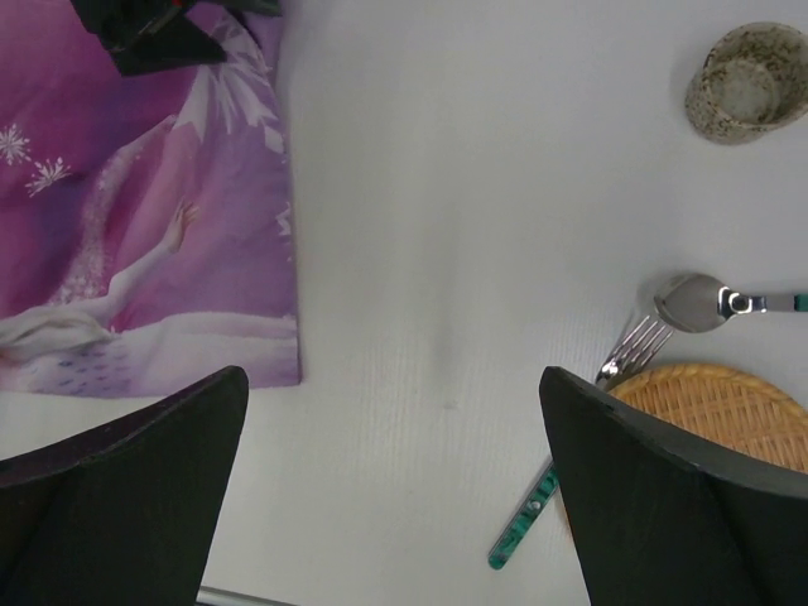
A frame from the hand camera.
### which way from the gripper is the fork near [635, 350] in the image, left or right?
right

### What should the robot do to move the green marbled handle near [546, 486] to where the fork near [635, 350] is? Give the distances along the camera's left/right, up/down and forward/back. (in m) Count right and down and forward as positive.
[+0.065, -0.099, +0.000]

